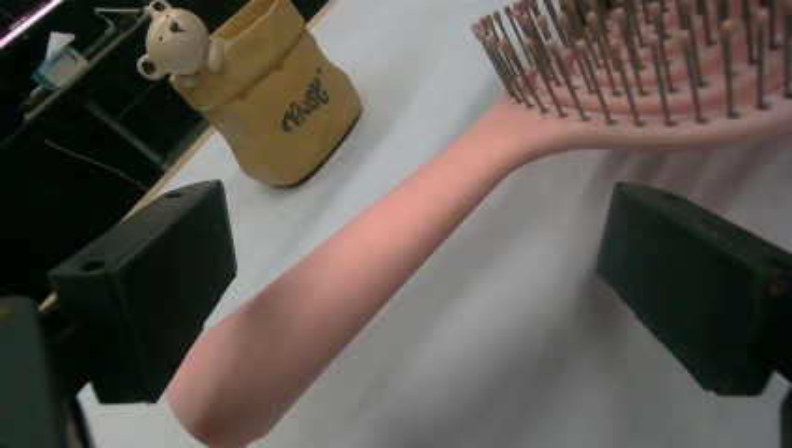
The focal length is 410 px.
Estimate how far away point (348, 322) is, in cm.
9.1
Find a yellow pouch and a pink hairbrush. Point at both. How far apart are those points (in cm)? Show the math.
Yellow pouch: pixel (279, 99), depth ≈ 20.7 cm
Pink hairbrush: pixel (692, 107), depth ≈ 7.9 cm
Gap in the image plane ≈ 12.5 cm
Depth gap = 20.7 - 7.9 = 12.8 cm
Distance = √(gap in the image plane² + depth gap²) = √(12.5² + 12.8²) = 17.9 cm
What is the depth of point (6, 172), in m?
0.832
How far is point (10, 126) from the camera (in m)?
1.212
